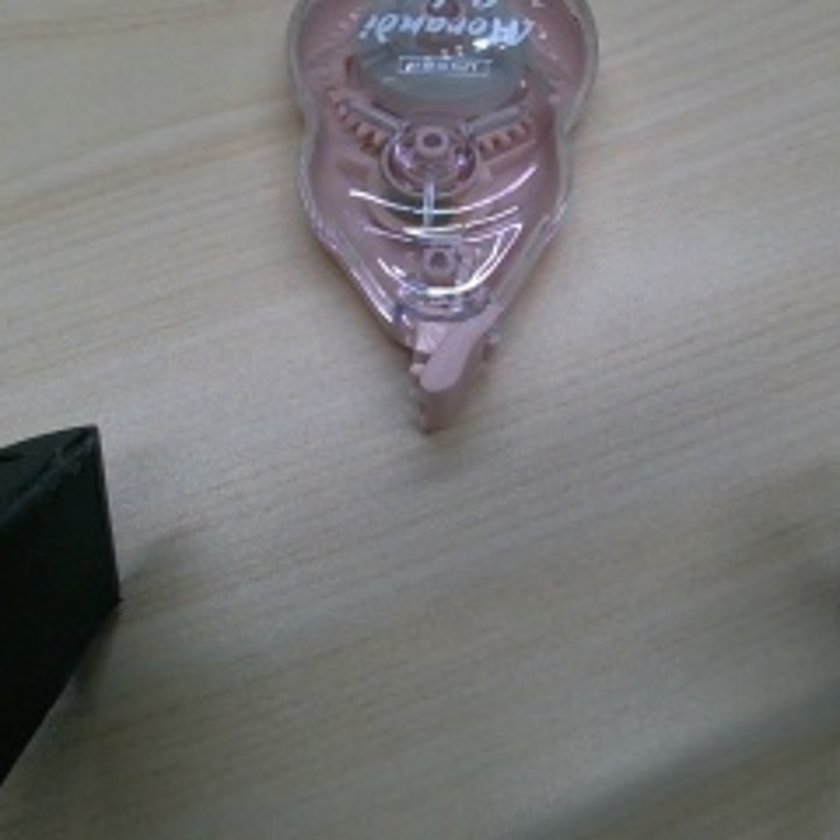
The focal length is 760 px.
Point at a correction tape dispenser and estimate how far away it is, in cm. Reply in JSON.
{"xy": [442, 82], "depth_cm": 12.1}
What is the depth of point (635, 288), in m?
0.119
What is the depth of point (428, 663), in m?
0.095
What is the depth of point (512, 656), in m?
0.095
